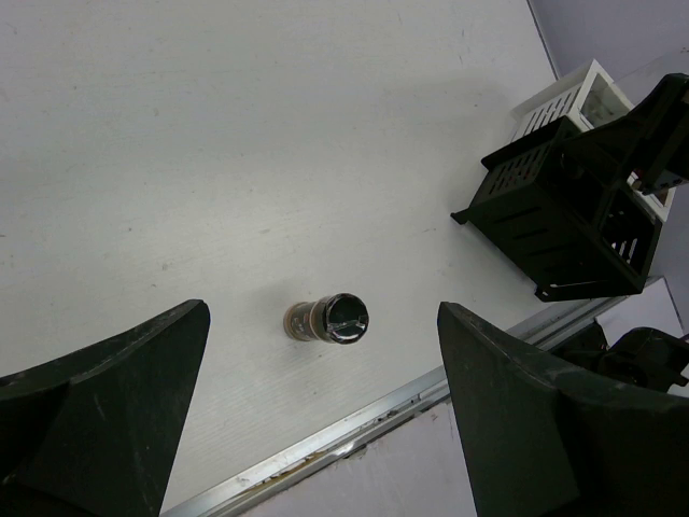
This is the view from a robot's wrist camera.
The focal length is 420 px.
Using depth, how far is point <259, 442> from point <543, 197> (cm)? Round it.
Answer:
about 37 cm
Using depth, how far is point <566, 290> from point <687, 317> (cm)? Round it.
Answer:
about 33 cm
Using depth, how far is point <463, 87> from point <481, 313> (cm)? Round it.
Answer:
about 31 cm
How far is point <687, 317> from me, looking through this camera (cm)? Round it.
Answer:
about 69 cm
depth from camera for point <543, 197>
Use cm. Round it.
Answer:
about 43 cm
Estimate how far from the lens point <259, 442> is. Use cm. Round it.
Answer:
about 40 cm
